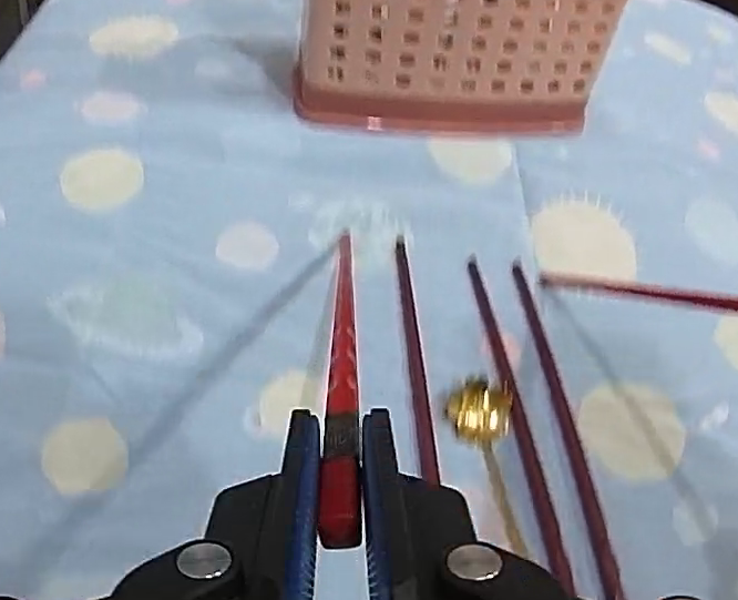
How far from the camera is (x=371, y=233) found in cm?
33.8

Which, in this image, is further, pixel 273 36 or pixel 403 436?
pixel 273 36

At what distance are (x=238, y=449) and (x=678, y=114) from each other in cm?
38.9

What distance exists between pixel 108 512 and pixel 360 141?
0.795ft

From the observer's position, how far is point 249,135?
369 millimetres

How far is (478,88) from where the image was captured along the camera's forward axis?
1.237 ft

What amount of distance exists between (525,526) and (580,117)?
0.270 metres

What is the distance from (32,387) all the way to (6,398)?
0.50 inches

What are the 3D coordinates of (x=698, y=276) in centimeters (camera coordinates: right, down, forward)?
(18.5, -1.1, 35.1)

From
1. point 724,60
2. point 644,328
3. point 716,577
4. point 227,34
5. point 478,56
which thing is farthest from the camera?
point 724,60

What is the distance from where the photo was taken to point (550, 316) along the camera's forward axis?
32.2cm

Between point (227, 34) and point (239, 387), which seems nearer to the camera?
point (239, 387)

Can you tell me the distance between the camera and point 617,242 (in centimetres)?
35.8

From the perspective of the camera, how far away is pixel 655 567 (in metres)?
0.249

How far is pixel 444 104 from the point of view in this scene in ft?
1.255

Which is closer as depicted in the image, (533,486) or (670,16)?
(533,486)

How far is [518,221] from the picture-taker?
0.358m

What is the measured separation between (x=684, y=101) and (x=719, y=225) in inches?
5.45

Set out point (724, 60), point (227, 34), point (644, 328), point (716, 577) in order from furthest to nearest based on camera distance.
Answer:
point (724, 60), point (227, 34), point (644, 328), point (716, 577)

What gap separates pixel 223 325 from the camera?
292 millimetres

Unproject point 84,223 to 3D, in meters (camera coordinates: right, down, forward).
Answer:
(-0.140, -0.036, 0.314)

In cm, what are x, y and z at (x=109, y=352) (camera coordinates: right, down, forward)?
(-11.0, 2.3, 27.4)

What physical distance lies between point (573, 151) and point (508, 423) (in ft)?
0.645
